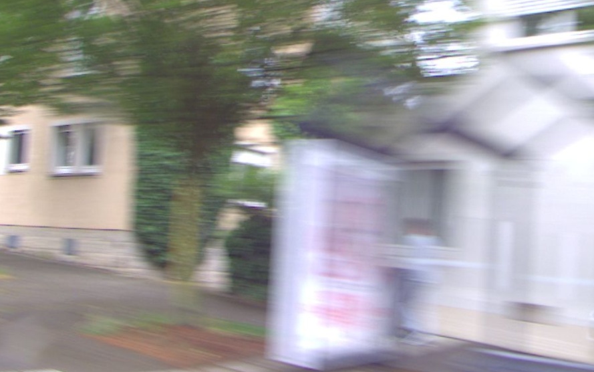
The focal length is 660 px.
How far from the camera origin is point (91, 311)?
32.5 feet

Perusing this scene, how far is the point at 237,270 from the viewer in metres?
12.3

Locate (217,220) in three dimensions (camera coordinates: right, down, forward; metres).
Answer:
(-1.81, 0.82, 16.22)

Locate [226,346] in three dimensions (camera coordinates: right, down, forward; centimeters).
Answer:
(-77, 174, 758)

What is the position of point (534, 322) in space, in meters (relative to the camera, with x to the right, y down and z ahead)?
(3.35, 1.84, 8.81)

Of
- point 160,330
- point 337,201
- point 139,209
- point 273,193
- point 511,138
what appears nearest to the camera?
point 337,201

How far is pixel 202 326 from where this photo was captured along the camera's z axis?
27.2 feet

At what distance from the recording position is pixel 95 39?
23.8 feet

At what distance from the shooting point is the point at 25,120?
18.2 m

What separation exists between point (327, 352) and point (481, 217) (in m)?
4.10

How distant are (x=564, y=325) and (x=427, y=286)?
1931mm

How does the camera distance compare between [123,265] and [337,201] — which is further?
[123,265]

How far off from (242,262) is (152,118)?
477 cm

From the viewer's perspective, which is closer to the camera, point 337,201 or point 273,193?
point 337,201

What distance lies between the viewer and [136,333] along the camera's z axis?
7865 mm

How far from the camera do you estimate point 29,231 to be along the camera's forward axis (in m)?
17.6

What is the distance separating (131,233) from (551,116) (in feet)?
30.7

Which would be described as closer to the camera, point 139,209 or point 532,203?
point 532,203

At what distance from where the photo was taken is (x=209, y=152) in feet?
26.9

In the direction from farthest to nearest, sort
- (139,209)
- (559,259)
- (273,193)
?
(139,209), (273,193), (559,259)

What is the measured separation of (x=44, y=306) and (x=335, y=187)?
18.7ft

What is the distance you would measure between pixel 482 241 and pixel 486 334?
4.29ft

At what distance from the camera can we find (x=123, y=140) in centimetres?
1522
